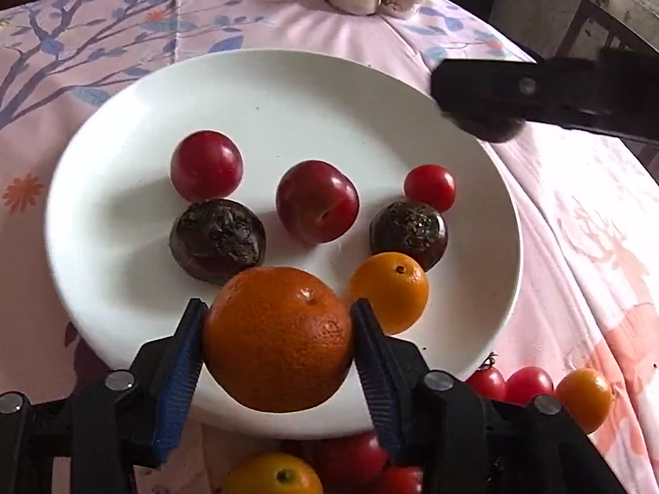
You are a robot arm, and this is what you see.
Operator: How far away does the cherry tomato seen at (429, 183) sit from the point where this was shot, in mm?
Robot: 203 mm
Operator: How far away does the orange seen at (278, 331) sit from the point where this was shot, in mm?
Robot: 94 mm
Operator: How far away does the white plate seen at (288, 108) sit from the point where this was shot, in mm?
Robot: 268 mm
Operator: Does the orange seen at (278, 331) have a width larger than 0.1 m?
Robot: no
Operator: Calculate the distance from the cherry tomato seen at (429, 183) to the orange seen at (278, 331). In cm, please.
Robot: 14.6 cm
